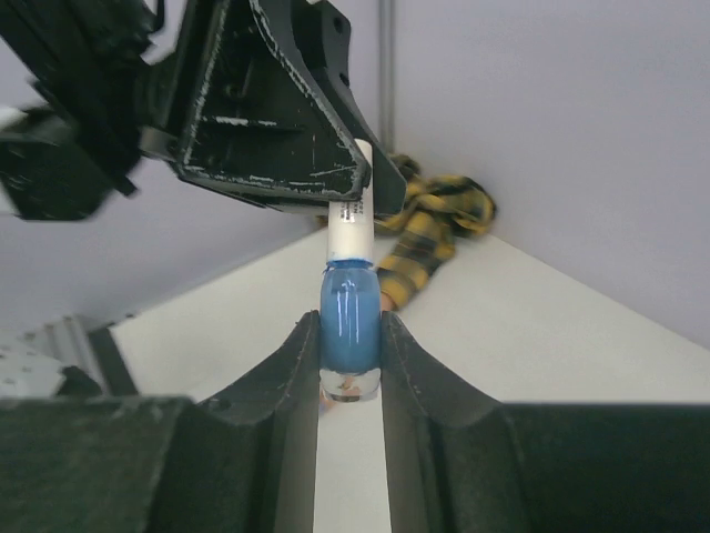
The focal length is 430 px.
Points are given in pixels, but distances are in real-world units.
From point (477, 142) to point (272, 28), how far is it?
732mm

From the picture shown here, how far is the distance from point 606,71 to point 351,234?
0.63m

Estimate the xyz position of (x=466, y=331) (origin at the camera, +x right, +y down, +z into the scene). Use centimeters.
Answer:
(17.8, 9.6, 69.7)

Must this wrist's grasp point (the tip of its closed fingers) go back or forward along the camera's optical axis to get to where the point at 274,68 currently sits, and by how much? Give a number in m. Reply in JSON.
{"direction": "forward", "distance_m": 0.019}

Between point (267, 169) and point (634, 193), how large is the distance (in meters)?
0.65

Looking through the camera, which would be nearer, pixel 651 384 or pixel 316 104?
pixel 316 104

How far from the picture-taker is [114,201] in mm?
720

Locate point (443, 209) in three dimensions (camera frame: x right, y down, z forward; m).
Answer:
(0.167, -0.120, 0.833)

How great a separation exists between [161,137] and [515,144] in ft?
2.33

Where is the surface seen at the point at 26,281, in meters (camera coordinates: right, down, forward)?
(-0.538, 0.016, 0.698)

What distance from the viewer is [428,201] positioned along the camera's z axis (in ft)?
2.77

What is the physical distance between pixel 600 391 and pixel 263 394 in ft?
2.11

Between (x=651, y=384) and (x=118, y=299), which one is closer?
(x=651, y=384)

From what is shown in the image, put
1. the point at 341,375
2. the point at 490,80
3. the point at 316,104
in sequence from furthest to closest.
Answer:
1. the point at 490,80
2. the point at 316,104
3. the point at 341,375

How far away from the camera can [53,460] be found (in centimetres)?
3.1

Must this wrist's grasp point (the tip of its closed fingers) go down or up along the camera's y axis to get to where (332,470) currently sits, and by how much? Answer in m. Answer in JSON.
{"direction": "down", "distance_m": 0.227}

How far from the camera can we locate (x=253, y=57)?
0.576ft

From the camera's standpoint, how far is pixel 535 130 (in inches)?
28.32

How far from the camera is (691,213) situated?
587 mm

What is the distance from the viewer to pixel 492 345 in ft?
2.20

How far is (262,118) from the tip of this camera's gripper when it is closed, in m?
0.09

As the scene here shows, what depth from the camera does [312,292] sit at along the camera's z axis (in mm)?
791

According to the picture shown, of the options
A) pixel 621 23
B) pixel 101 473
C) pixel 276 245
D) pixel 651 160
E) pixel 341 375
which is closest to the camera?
pixel 101 473

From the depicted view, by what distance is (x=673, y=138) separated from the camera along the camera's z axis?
0.57 meters

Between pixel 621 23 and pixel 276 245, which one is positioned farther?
pixel 276 245

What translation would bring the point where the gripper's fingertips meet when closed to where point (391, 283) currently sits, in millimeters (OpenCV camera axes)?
(59, 2, 575)

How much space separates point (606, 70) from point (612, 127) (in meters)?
0.08
